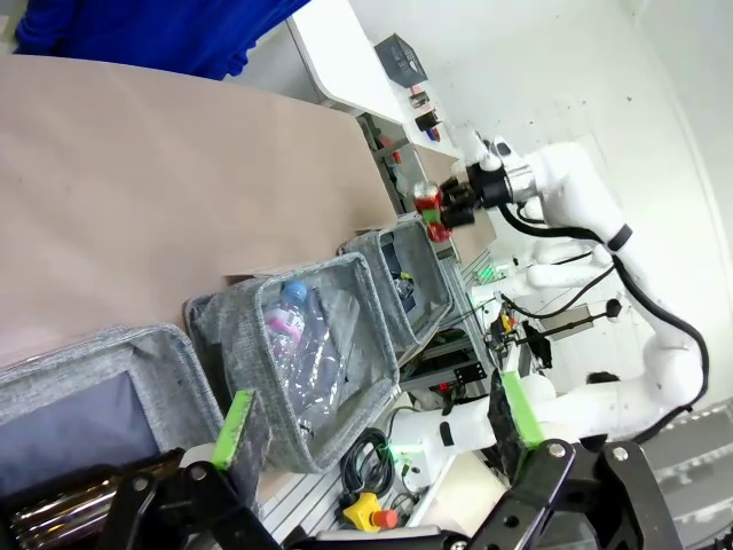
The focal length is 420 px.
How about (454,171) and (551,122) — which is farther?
(551,122)

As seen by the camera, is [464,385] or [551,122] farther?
[551,122]

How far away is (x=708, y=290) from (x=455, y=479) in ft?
10.09

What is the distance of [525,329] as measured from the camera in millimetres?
2333

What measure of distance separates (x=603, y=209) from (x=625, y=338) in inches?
117.14

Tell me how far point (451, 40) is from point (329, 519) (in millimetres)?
3198

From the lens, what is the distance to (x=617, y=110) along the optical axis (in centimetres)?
265.8

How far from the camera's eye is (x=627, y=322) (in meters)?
2.96

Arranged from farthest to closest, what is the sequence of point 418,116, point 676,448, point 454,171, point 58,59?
point 676,448, point 454,171, point 418,116, point 58,59

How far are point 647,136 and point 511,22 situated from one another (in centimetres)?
139.7

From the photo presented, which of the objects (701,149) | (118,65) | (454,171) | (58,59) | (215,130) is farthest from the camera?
(701,149)

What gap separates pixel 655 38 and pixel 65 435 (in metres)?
3.71

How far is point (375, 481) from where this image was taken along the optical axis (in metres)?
0.82

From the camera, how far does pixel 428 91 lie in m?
2.22

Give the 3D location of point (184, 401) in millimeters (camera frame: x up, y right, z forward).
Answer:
(-119, -180, 372)

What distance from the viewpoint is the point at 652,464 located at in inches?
107.49

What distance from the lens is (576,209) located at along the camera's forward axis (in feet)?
2.26

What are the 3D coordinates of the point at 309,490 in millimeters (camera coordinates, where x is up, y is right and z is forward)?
(-384, -105, 691)

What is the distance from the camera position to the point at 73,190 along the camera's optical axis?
35.4cm

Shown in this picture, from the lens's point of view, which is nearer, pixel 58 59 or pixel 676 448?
pixel 58 59

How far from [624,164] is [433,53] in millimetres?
1752

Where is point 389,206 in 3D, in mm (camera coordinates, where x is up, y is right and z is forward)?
(191, 58, 1057)

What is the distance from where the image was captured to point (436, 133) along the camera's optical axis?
2067 millimetres
